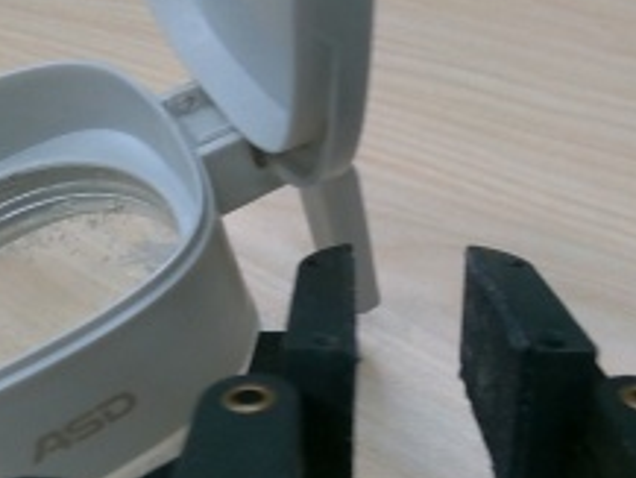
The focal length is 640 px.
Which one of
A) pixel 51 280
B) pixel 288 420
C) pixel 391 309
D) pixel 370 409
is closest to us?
pixel 288 420

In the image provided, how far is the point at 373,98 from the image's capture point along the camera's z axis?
0.29 meters

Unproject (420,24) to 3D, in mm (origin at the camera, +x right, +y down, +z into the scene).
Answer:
(52, -108, 321)

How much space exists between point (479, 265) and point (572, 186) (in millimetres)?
162

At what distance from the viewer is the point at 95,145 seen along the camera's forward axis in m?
0.14

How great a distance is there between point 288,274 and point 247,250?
0.02m

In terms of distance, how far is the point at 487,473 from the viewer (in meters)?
0.17

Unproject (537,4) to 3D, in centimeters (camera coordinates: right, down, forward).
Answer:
(11.3, -12.0, 32.3)

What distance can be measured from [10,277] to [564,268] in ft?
0.66

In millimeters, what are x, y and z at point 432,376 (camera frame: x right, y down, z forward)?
(35, 43, 194)

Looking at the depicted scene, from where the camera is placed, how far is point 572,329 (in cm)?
7.7

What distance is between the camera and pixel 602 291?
0.21m

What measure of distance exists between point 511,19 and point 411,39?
0.173 ft

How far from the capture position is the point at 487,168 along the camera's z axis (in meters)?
0.25

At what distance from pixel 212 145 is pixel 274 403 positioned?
70mm

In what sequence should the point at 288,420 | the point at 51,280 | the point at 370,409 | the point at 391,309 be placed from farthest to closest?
the point at 51,280 → the point at 391,309 → the point at 370,409 → the point at 288,420

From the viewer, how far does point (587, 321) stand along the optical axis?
201 millimetres

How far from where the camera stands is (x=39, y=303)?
230 mm

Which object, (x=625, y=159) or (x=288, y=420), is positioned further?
(x=625, y=159)

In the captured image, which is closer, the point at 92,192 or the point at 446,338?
the point at 92,192

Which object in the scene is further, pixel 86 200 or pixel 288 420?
pixel 86 200

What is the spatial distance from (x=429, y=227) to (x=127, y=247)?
0.11 meters

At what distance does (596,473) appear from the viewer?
0.07 meters
